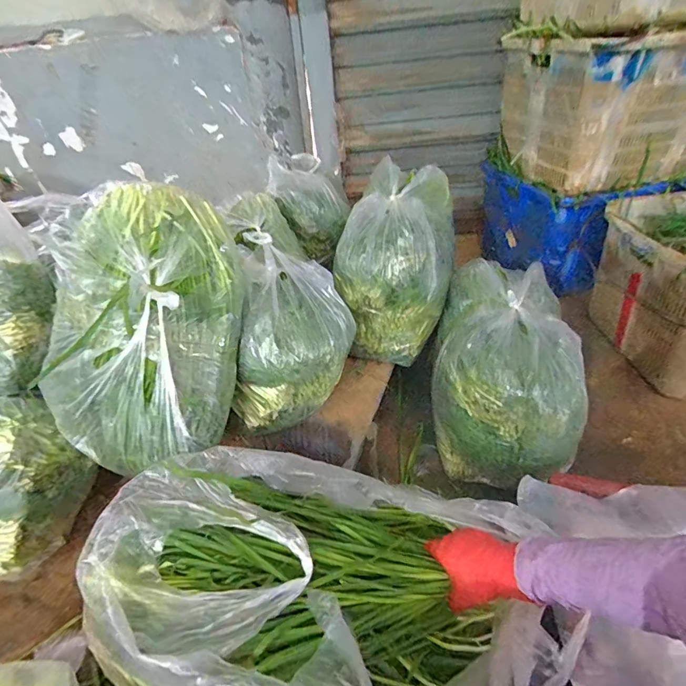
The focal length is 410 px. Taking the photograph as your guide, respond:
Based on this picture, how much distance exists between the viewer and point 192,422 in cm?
65.0

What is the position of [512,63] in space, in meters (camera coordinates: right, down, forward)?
(0.455, -0.750, 1.093)

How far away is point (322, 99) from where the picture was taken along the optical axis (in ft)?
4.632

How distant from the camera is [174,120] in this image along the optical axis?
55.53 inches

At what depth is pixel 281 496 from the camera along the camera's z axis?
59.0 cm

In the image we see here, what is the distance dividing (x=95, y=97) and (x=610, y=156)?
158.3 cm

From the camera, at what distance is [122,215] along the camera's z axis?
0.646 meters

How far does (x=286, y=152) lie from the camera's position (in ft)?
4.745

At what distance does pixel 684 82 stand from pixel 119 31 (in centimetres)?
153.4

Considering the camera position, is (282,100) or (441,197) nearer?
(441,197)

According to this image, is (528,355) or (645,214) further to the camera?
(645,214)

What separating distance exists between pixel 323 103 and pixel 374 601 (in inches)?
58.11

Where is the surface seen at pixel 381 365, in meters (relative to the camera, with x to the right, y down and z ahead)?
(0.089, 0.053, 0.950)

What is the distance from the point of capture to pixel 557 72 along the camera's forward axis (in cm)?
97.2

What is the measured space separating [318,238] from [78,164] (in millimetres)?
1116

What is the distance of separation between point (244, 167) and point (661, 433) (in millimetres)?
1477

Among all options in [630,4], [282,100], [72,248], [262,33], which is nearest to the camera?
[72,248]

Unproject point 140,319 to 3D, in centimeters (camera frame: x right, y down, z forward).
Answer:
(-31.7, -3.8, 63.9)

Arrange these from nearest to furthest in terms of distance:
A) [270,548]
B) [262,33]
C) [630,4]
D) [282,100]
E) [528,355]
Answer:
[270,548] → [528,355] → [630,4] → [262,33] → [282,100]

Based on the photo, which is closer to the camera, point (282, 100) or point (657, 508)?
point (657, 508)

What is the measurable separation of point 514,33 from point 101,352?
4.023 feet

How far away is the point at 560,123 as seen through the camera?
1031 millimetres

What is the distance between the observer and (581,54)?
2.911 ft
